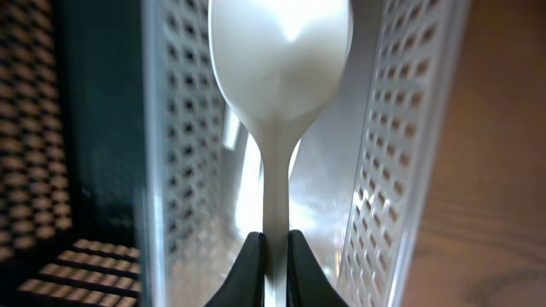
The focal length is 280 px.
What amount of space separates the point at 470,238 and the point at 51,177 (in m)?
0.323

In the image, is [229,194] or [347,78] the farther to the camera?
[229,194]

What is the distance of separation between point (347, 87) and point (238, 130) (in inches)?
3.39

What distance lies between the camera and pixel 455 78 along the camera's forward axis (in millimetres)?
185

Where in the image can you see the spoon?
(280, 59)

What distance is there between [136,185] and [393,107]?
0.212m

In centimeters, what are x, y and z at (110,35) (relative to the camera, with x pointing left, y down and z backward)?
(12.0, -8.8, -20.5)

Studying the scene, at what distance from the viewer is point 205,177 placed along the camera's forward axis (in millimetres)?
197

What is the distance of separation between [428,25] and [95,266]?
0.969 feet

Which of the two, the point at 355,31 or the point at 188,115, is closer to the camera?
the point at 188,115

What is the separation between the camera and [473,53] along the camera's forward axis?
0.180 metres

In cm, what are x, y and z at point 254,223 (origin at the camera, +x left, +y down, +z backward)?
(1.3, 5.9, -23.0)

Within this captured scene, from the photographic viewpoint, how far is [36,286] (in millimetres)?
192

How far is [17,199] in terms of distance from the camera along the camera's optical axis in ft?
0.627

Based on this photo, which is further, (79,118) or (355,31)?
(79,118)

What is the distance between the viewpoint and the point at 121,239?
0.243 metres

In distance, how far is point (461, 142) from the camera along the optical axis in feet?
0.634

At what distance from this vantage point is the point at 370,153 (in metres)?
0.204
